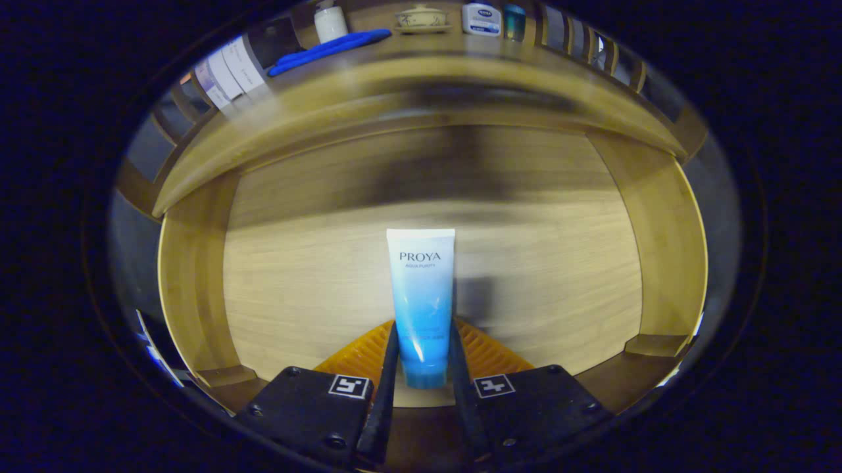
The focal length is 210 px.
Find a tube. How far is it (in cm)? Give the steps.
Pixel: (421, 295)
Opposite edges: (394, 309), (452, 309)
Size in the image = 452 - 394 = 58 px
Actual size: about 3.4 cm
Distance from the camera = focal length * actual size / size in the image = 210 * 3.4 / 58 = 12.3 cm
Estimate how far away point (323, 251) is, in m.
0.17
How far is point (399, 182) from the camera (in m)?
0.18
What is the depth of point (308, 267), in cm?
16.4
